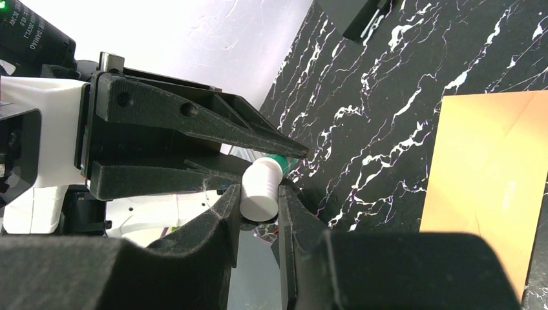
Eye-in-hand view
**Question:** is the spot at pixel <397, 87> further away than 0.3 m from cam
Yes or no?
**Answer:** Yes

